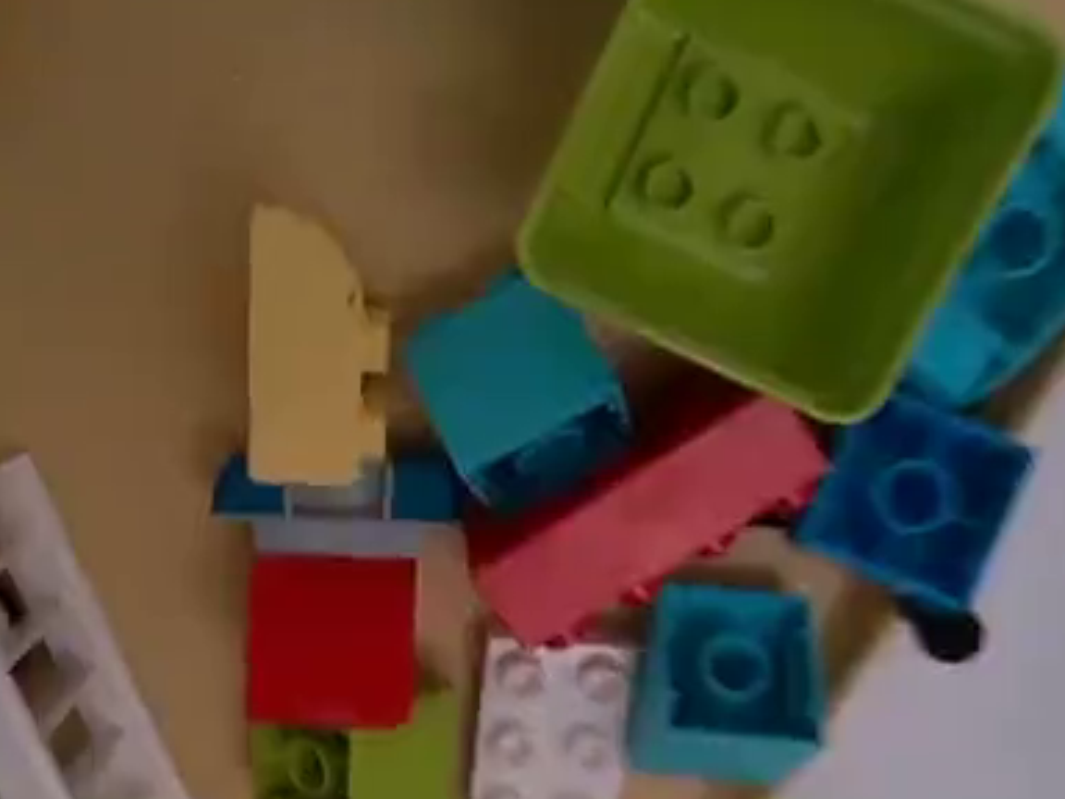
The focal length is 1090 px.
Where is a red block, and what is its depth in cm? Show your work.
Pixel: (334, 636)
Opposite edges: (334, 559), (334, 728)
Span in pixels = 728 - 559 = 169 px
True span ≈ 3.3 cm
Depth = focal length × true span / span in pixels = 1090 × 3.3 / 169 = 21.3 cm
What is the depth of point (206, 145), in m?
0.211
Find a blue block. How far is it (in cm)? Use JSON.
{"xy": [916, 495], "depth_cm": 19.9}
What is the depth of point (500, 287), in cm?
20.6
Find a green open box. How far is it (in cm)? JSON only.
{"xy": [789, 151], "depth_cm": 18.0}
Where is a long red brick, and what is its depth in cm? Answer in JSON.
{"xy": [644, 500], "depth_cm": 19.6}
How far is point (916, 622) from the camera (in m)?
0.216
